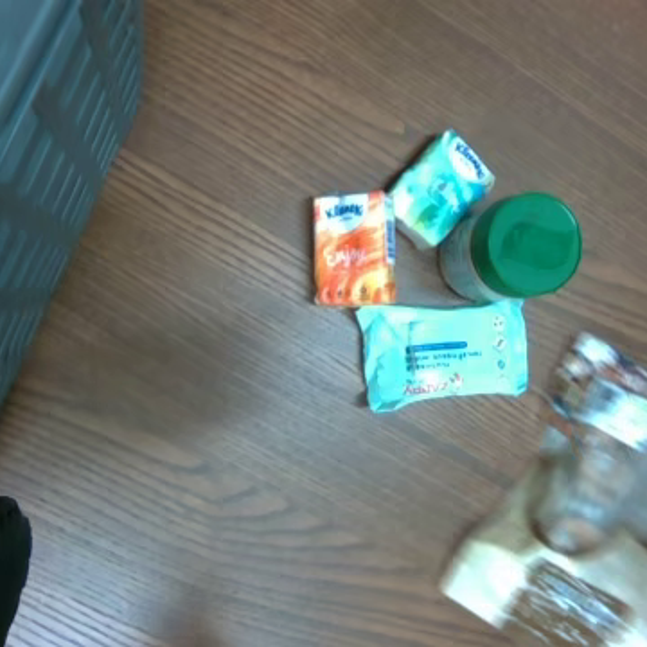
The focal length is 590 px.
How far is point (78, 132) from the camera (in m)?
0.244
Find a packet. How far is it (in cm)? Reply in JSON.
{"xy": [443, 353], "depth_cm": 42.7}
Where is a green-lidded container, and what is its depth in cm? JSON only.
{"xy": [511, 250], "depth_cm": 34.1}
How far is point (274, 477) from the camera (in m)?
0.415
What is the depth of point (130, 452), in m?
0.395
